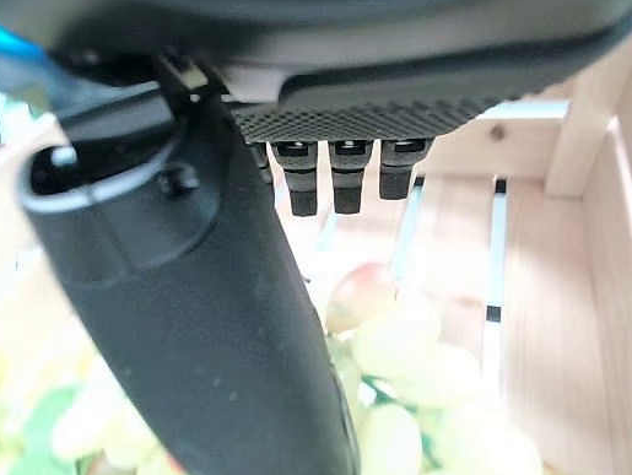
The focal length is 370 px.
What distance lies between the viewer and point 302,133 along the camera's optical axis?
0.093m

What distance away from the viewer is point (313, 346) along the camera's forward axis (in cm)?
8.7

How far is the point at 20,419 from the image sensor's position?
0.166 m

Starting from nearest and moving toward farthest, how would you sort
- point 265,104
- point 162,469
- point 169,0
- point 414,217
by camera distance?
point 169,0
point 265,104
point 162,469
point 414,217

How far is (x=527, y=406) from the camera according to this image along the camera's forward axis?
18.2 cm

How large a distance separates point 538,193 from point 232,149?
265 millimetres

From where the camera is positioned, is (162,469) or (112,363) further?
(162,469)

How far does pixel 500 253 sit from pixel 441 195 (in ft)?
0.199

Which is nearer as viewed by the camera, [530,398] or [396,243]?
[530,398]

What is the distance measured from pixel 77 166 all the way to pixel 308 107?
0.040 m

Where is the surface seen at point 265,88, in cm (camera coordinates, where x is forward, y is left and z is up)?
(6.1, 0.8, 2.4)

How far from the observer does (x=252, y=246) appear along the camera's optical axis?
0.068 m

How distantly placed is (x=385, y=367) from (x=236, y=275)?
8.2cm

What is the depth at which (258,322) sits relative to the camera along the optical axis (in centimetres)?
7.2

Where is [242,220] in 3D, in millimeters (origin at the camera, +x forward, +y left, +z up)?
(66, 13, 3)

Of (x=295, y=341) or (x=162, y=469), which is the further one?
(x=162, y=469)

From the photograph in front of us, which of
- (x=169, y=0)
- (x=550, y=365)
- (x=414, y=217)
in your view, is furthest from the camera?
(x=414, y=217)

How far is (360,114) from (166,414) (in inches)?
3.00

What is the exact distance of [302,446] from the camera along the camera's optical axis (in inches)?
3.65

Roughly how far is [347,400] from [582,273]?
0.611ft

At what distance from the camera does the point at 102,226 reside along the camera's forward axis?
0.188ft

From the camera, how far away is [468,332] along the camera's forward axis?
0.206m

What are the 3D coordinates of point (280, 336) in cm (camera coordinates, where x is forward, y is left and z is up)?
(7.7, 0.7, -2.1)
